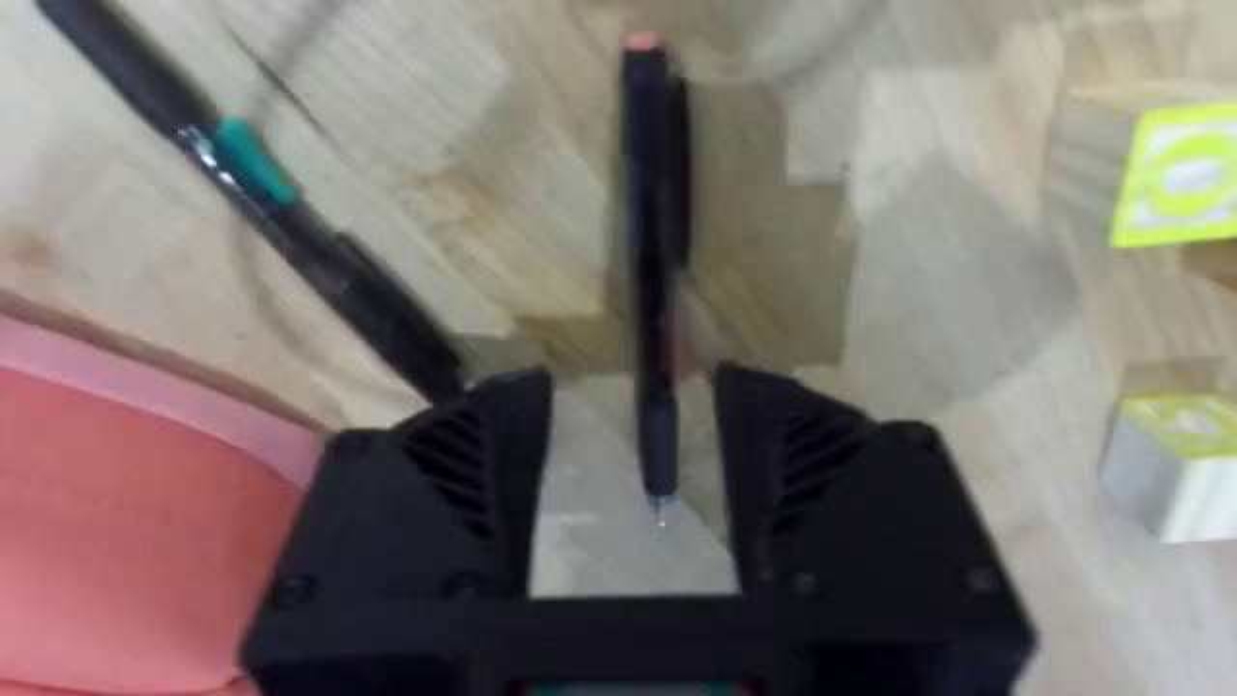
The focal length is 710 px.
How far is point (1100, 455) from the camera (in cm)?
22.3
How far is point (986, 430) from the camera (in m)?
0.218
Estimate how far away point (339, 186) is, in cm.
17.8
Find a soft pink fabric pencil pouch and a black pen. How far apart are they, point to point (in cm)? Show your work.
Soft pink fabric pencil pouch: pixel (157, 472), depth: about 17.2 cm
Black pen: pixel (217, 142), depth: about 16.5 cm
Difference across the image: about 8.1 cm
Depth difference = 17.2 - 16.5 = 0.7 cm
Distance = sqrt(difference across the image^2 + depth difference^2) = sqrt(8.1^2 + 0.7^2) = 8.1 cm
